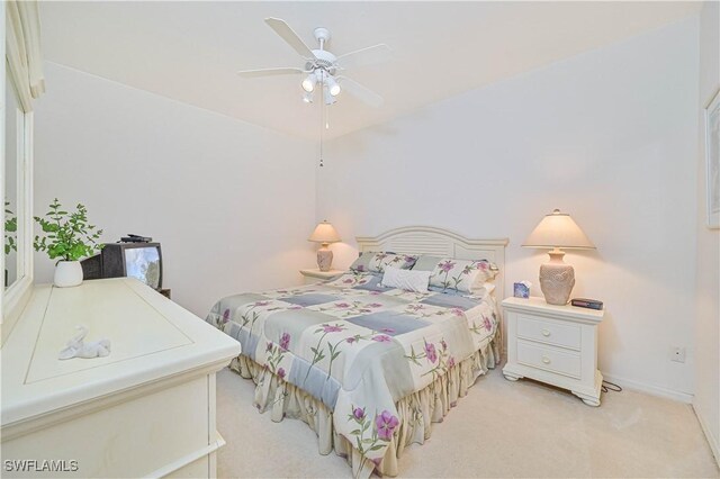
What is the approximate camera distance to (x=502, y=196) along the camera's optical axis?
116 inches

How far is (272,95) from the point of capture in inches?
127

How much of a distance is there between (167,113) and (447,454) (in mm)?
3839

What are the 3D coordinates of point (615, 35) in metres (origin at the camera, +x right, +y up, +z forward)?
(1.88, 1.50, 2.31)

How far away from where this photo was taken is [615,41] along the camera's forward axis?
2361mm

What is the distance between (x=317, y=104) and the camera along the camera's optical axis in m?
3.48

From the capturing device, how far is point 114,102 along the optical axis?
2961 millimetres

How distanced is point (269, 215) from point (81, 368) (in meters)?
3.80

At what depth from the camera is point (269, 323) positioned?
2068 mm

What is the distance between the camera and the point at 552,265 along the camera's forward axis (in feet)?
7.65

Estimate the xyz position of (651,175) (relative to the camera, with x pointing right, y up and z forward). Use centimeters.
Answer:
(209, 45, 225)

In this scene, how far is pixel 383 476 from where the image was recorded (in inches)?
58.3

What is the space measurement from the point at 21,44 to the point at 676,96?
3.55m

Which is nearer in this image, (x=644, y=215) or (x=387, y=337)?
(x=387, y=337)

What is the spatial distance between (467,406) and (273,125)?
3732 millimetres

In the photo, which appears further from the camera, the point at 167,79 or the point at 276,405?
the point at 167,79

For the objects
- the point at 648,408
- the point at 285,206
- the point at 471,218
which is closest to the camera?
the point at 648,408

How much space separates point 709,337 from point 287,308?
2.56 meters

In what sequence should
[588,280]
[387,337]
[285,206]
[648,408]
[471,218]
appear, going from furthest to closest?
[285,206] > [471,218] > [588,280] > [648,408] > [387,337]

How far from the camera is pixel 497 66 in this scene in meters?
2.71

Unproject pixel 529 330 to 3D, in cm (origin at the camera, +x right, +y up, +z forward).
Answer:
(127, -68, 235)

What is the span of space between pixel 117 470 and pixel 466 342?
6.61ft
